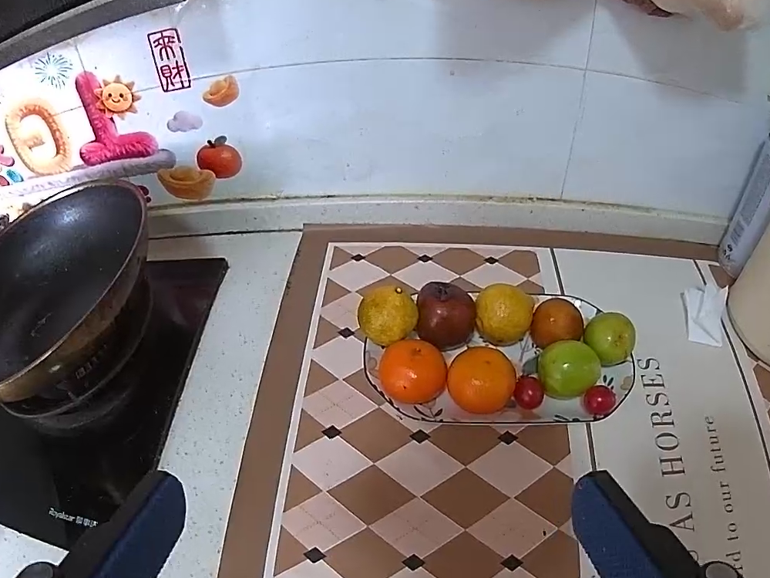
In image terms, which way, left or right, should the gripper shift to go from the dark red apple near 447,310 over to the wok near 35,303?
left
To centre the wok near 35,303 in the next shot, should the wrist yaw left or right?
left
